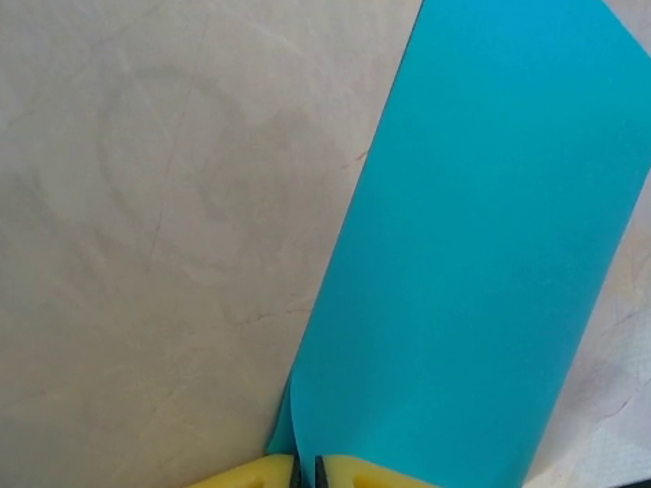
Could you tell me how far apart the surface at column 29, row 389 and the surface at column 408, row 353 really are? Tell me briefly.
6.7 cm
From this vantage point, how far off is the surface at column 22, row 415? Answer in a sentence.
Its depth is about 5.9 cm.
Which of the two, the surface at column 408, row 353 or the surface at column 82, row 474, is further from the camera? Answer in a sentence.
The surface at column 408, row 353 is the farther one.
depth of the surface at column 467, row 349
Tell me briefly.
Estimated at 11.9 cm.
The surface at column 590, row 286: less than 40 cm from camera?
Yep
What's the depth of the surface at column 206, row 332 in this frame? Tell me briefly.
7.3 cm from the camera.
